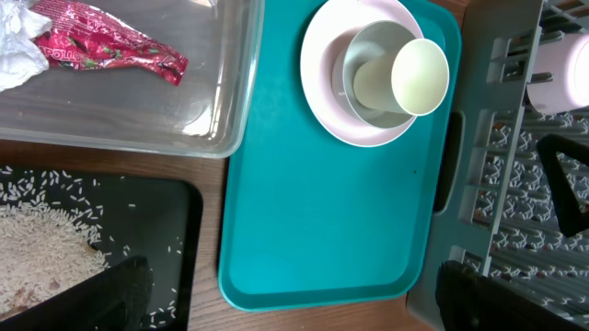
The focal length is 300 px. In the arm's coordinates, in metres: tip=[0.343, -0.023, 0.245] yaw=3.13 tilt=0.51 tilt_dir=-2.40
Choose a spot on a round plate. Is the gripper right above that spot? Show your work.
Round plate: at (344, 15)
Going straight down, the gripper lands at: (206, 171)
Gap right in the picture ≈ 0.161 m
Gap up in the picture ≈ 0.183 m
Picture right, in the arm's axes = (cos(yaw), sin(yaw)) = (cos(3.13), sin(3.13)) = (-1.000, 0.012)
Picture up, in the arm's axes = (-sin(yaw), cos(yaw)) = (-0.012, -1.000)
Move = gap right × picture right + gap up × picture up = 0.161 × (-1.000, 0.012) + 0.183 × (-0.012, -1.000) = (-0.163, -0.181) m
Goal = tip + move = (0.343, -0.023) + (-0.163, -0.181) = (0.180, -0.204) m
Length of the move = √((-0.163)² + (-0.181)²) = 0.244 m
Lined up (within 0.02 m)? 0.244 ≥ 0.02, so no
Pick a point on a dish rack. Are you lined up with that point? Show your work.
Dish rack: at (493, 166)
Going straight down, the gripper lands at: (206, 171)
Gap right in the picture ≈ 0.346 m
Gap up in the picture ≈ 0.002 m
Picture right, in the arm's axes = (cos(yaw), sin(yaw)) = (cos(3.13), sin(3.13)) = (-1.000, 0.012)
Picture up, in the arm's axes = (-sin(yaw), cos(yaw)) = (-0.012, -1.000)
Move = gap right × picture right + gap up × picture up = 0.346 × (-1.000, 0.012) + 0.002 × (-0.012, -1.000) = (-0.346, 0.002) m
Goal = tip + move = (0.343, -0.023) + (-0.346, 0.002) = (-0.003, -0.021) m
Length of the move = √((-0.346)² + 0.002²) = 0.346 m
Lined up (within 0.02 m)? 0.346 ≥ 0.02, so no
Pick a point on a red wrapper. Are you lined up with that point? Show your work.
Red wrapper: at (90, 41)
Going straight down, the gripper lands at: (206, 171)
Gap right in the picture ≈ -0.094 m
Gap up in the picture ≈ 0.118 m
Picture right, in the arm's axes = (cos(yaw), sin(yaw)) = (cos(3.13), sin(3.13)) = (-1.000, 0.012)
Picture up, in the arm's axes = (-sin(yaw), cos(yaw)) = (-0.012, -1.000)
Move = gap right × picture right + gap up × picture up = -0.094 × (-1.000, 0.012) + 0.118 × (-0.012, -1.000) = (0.093, -0.119) m
Goal = tip + move = (0.343, -0.023) + (0.093, -0.119) = (0.436, -0.142) m
Length of the move = √(0.093² + (-0.119)²) = 0.151 m
Lined up (within 0.02 m)? 0.151 ≥ 0.02, so no
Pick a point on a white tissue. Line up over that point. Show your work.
White tissue: at (25, 24)
Going straight down, the gripper lands at: (206, 171)
Gap right in the picture ≈ -0.128 m
Gap up in the picture ≈ 0.119 m
Picture right, in the arm's axes = (cos(yaw), sin(yaw)) = (cos(3.13), sin(3.13)) = (-1.000, 0.012)
Picture up, in the arm's axes = (-sin(yaw), cos(yaw)) = (-0.012, -1.000)
Move = gap right × picture right + gap up × picture up = -0.128 × (-1.000, 0.012) + 0.119 × (-0.012, -1.000) = (0.127, -0.121) m
Goal = tip + move = (0.343, -0.023) + (0.127, -0.121) = (0.470, -0.144) m
Length of the move = √(0.127² + (-0.121)²) = 0.175 m
Lined up to begin with (within 0.02 m)? 0.175 ≥ 0.02, so no
